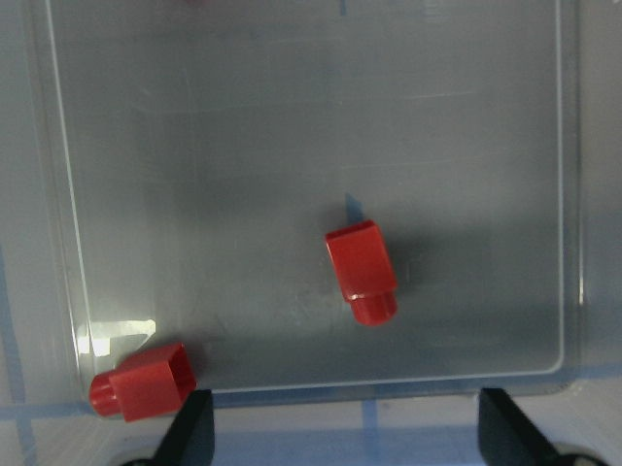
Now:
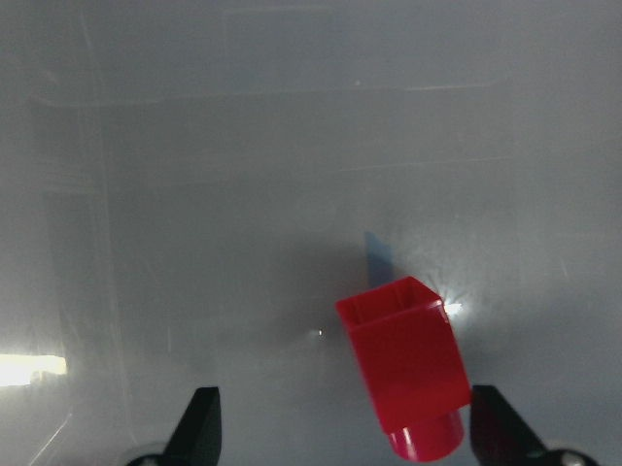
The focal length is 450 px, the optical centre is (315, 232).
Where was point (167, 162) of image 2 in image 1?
[228, 147]
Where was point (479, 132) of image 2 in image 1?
[416, 131]
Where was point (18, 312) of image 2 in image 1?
[143, 231]
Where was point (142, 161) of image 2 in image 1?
[214, 146]
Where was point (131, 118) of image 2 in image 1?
[209, 122]
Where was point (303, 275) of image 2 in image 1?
[305, 216]
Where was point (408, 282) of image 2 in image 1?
[365, 220]
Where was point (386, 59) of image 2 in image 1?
[358, 87]
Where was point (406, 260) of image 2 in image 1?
[369, 209]
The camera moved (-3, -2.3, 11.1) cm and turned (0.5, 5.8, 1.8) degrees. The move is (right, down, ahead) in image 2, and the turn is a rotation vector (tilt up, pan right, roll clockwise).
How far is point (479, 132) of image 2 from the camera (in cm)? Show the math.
In image 1: (416, 131)
Lens distortion: small
Corrected for the turn = (416, 131) rotated by (-0.5, -5.8, -1.8) degrees = (366, 134)
Shift in x = 366 - 479 = -113 px
Pixels from centre = 366 - 315 = 51 px
Depth = (focal length * move right - pixels from centre * move ahead) / shift = (450 * (-3) - 51 * 11.1) / (-113) = (-1350 - 566.1) / (-113) = -1916.1 / (-113) = 17.0 cm
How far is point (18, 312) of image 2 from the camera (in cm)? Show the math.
In image 1: (143, 231)
Lens distortion: small
Corrected for the turn = (143, 231) rotated by (-0.5, -5.8, -1.8) degrees = (89, 241)
Shift in x = 89 - 18 = 71 px
Pixels from centre = 89 - 315 = -226 px
Depth = (focal length * move right - pixels from centre * move ahead) / shift = (450 * (-3) - (-226) * 11.1) / 71 = (-1350 - (-2508.6)) / 71 = 1158.6 / 71 = 16.3 cm
